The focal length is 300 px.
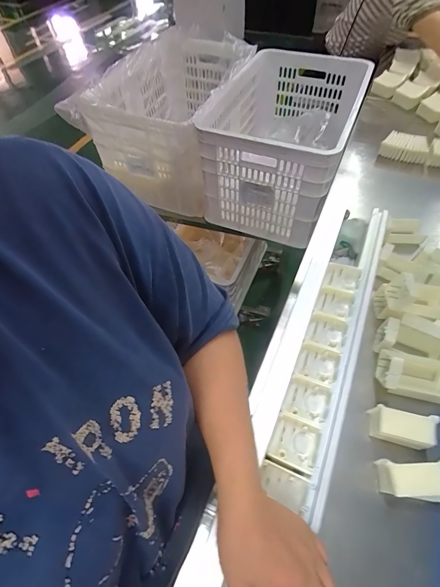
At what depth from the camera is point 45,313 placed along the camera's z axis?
0.176 metres

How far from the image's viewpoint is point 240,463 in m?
0.293

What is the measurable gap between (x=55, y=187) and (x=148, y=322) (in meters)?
0.109

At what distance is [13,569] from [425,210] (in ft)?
4.002

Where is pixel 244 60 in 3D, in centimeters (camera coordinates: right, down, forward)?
(7.7, -72.5, 94.4)

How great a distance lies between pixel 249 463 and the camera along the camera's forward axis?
0.295 m

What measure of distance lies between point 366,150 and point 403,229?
392 millimetres

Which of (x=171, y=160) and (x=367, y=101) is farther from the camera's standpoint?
(x=367, y=101)

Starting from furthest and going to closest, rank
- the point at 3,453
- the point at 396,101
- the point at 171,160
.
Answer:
1. the point at 396,101
2. the point at 171,160
3. the point at 3,453

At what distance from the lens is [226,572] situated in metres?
0.254

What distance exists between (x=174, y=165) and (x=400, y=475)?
2.788ft

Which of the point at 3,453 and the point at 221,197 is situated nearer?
the point at 3,453

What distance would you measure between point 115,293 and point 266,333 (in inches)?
50.35

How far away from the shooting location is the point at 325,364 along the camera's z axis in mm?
407

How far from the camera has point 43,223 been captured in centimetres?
17.7

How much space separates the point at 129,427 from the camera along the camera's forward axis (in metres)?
0.216

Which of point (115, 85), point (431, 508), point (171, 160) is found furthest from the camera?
point (115, 85)

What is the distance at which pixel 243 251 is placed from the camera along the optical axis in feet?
4.010

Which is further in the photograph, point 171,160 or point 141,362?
point 171,160

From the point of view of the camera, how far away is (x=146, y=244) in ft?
0.755

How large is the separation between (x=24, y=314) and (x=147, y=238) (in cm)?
9.9

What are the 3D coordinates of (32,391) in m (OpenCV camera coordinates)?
(-0.106, 0.055, 0.172)

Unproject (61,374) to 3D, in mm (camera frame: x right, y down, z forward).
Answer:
(-95, 49, 182)
